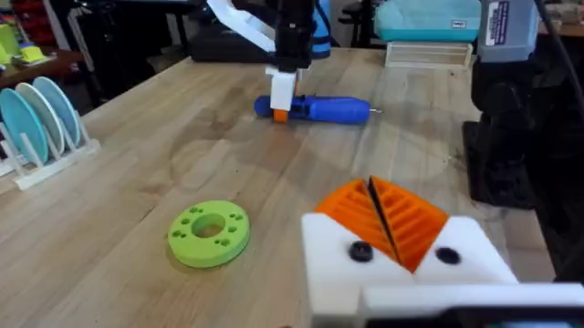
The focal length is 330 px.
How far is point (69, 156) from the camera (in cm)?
51.5
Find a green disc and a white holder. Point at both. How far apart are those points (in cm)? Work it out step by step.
Green disc: at (210, 228), depth ≈ 38.5 cm
White holder: at (29, 177), depth ≈ 47.6 cm
Difference across the image ≈ 28.7 cm
Depth difference = 47.6 - 38.5 = 9.1 cm
Straight-line distance = sqrt(difference across the image^2 + depth difference^2) = sqrt(28.7^2 + 9.1^2) = 30.1 cm
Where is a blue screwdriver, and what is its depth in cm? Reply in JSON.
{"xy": [338, 109], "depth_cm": 56.1}
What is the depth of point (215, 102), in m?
0.682
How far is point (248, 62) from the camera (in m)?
0.870
